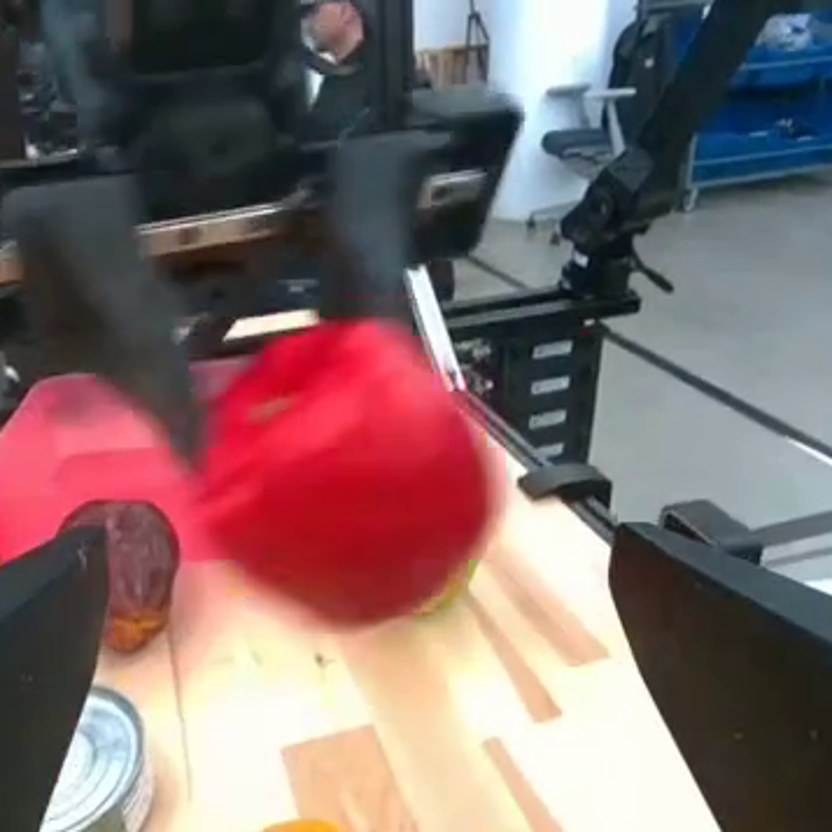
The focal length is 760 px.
Prompt: What's the hand-relative offset to the red fruit @ (343, 469) in cm?
Response: 0.3 centimeters left, then 0.1 centimeters up, then 3.0 centimeters forward

